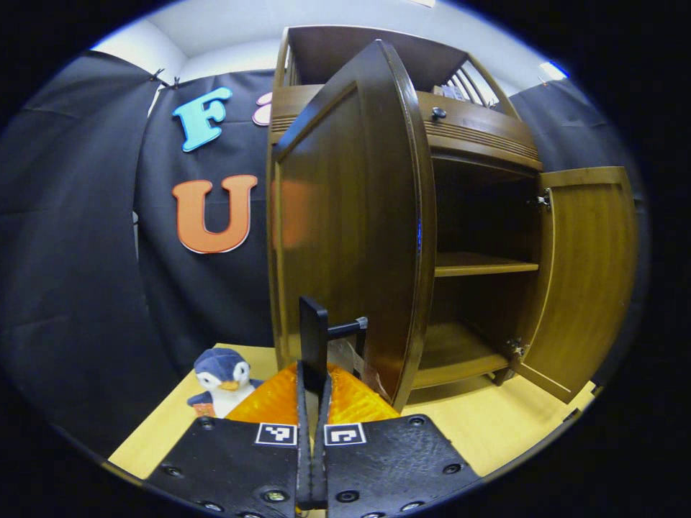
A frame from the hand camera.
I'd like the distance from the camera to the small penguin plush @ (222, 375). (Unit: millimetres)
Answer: It's 282 mm away.
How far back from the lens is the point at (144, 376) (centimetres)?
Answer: Roughly 46.3 cm.
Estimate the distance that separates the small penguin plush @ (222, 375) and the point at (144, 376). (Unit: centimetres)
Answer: Approximately 58.9 cm.
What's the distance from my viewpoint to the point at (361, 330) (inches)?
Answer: 5.8 in or so.
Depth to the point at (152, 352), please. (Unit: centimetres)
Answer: About 52.9 cm from the camera.
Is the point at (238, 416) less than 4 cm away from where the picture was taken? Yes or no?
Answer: no
